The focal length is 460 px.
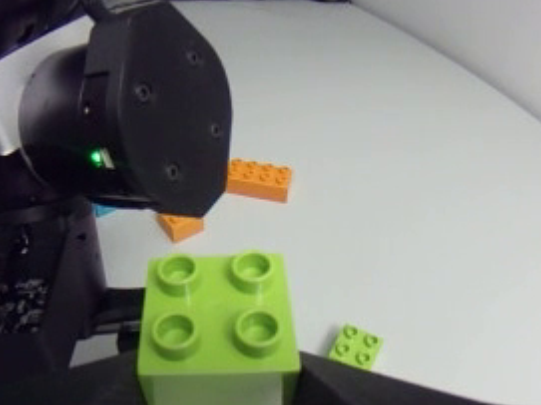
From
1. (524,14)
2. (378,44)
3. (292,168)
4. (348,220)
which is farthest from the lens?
(378,44)

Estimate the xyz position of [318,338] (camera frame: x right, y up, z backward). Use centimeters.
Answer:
(3.7, -10.1, -32.9)

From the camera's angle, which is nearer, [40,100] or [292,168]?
[40,100]

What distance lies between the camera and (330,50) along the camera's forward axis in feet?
2.461

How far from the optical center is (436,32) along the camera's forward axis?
0.813 meters

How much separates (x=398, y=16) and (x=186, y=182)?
89.7 cm

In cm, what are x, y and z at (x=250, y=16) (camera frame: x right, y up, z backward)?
(-3.4, 37.9, -87.3)

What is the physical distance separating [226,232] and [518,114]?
526mm

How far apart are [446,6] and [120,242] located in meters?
0.728

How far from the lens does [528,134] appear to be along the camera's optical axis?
60.0cm

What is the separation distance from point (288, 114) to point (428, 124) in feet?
0.623

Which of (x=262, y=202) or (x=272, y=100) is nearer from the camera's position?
(x=262, y=202)

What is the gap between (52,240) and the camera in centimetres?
16.4

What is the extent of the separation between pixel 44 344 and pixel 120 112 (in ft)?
0.264

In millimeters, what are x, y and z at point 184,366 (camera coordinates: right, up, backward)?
(-17, -33, -85)

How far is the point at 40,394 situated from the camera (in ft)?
0.190

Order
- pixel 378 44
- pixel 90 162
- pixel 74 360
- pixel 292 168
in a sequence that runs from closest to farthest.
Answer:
pixel 90 162
pixel 74 360
pixel 292 168
pixel 378 44

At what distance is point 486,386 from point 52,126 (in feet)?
1.091

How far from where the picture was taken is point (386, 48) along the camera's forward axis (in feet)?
2.583

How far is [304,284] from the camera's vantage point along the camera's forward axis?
368 millimetres

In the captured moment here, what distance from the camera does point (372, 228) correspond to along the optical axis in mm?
424

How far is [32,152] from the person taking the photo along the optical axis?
14.6cm

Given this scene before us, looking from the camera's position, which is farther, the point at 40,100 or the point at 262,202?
the point at 262,202
